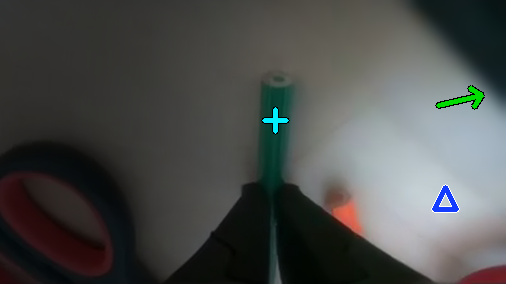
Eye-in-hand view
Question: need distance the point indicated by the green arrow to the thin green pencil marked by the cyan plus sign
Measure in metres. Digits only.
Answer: 0.043

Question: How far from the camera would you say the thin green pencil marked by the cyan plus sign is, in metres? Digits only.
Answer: 0.090

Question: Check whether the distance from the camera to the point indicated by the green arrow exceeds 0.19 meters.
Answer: No.

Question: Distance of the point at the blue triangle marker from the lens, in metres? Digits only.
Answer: 0.102

